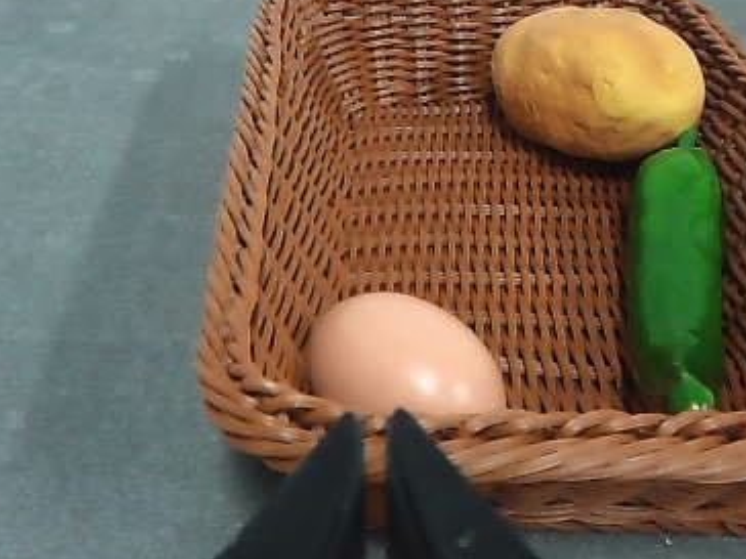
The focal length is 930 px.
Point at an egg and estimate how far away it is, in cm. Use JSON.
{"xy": [402, 361], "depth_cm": 23.5}
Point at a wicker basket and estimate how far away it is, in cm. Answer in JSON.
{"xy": [318, 136], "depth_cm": 36.8}
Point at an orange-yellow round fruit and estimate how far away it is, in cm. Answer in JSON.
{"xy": [599, 80], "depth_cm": 35.0}
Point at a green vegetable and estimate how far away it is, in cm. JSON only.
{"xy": [675, 273], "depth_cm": 29.0}
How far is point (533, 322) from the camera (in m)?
0.309
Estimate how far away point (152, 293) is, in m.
0.332
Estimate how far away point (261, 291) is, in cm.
24.4
